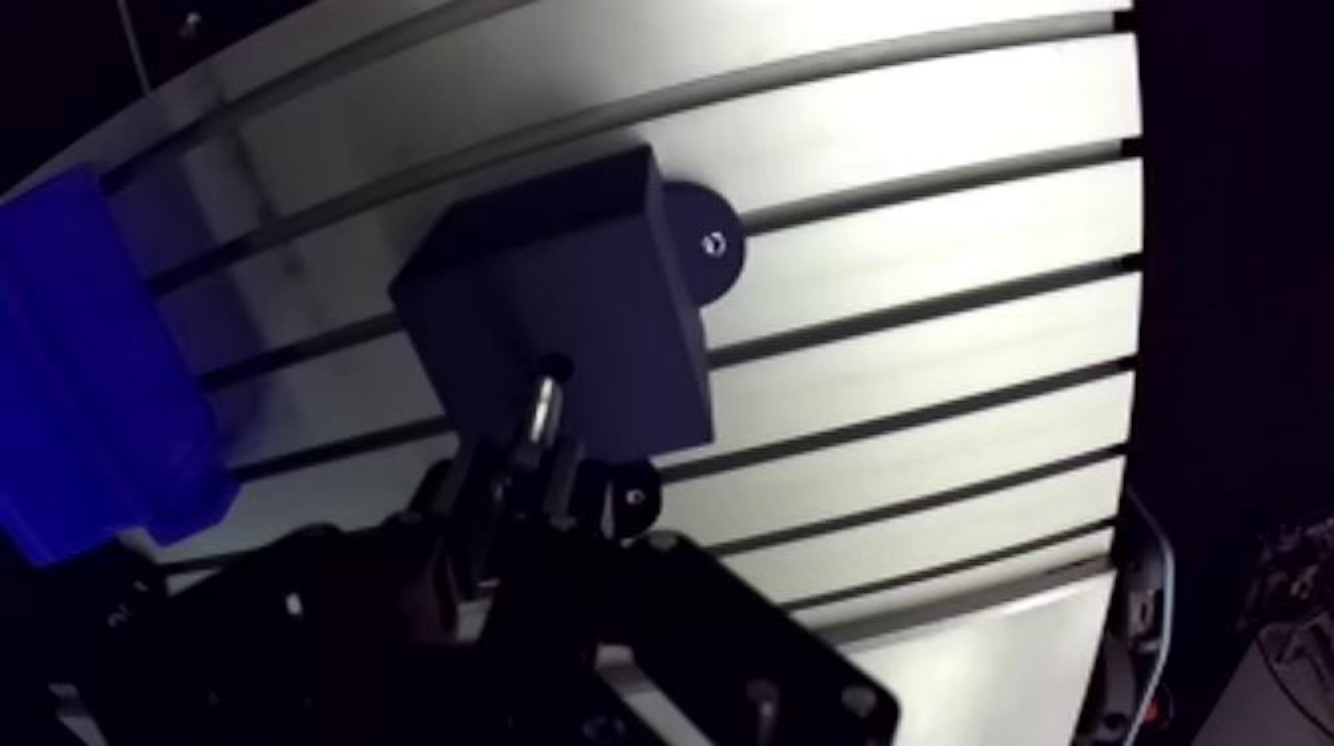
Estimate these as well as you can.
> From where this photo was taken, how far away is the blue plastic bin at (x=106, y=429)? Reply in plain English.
23.2 centimeters, roughly.
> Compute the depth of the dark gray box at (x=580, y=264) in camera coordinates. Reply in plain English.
Its depth is about 19.5 centimeters.
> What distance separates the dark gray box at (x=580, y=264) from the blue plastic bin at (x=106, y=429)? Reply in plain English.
19.8 centimeters or so.
